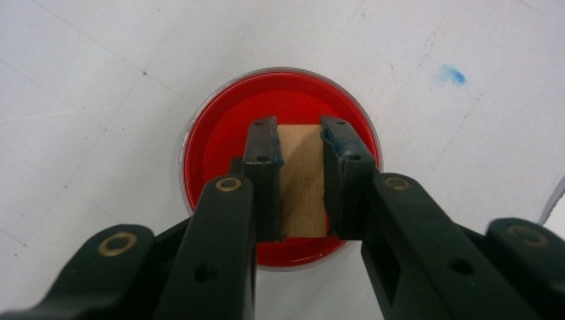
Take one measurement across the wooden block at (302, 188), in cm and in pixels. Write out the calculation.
Actual size ≈ 3.6 cm
Opposite edges: (300, 125), (304, 238)
Apparent size = √((304 − 300)² + (238 − 125)²) = 113 px
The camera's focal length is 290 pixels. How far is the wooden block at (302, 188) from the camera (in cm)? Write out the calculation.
Distance from the camera = focal length × actual size / apparent size = 290 × 3.6 / 113 = 9.2 cm
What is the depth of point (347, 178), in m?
0.08
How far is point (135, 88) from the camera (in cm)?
12.8
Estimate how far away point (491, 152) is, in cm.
12.7
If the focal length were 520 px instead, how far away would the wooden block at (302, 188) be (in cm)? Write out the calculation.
Distance from the camera = focal length × actual size / apparent size = 520 × 3.6 / 113 = 16.6 cm
